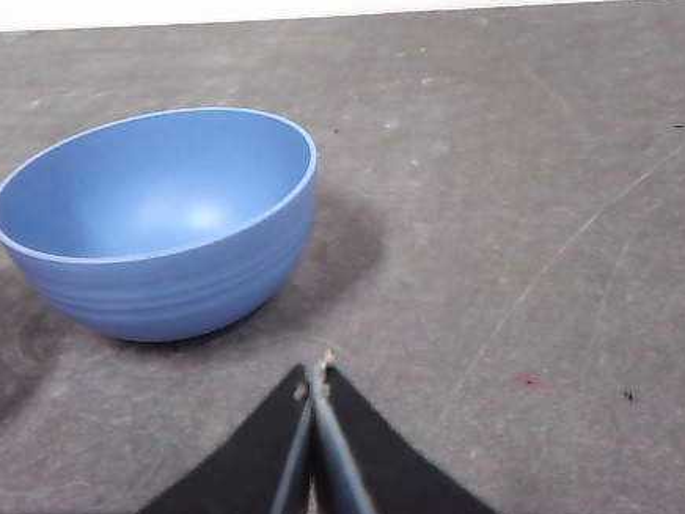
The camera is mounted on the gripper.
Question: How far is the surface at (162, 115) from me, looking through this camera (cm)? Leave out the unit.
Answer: 37.9

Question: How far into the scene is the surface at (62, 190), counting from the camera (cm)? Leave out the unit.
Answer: 35.7

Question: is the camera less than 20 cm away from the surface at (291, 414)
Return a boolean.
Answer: true

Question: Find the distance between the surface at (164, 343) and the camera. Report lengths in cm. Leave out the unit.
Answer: 33.3

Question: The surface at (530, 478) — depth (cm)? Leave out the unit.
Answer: 25.6

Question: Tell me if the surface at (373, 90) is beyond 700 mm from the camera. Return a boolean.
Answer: false

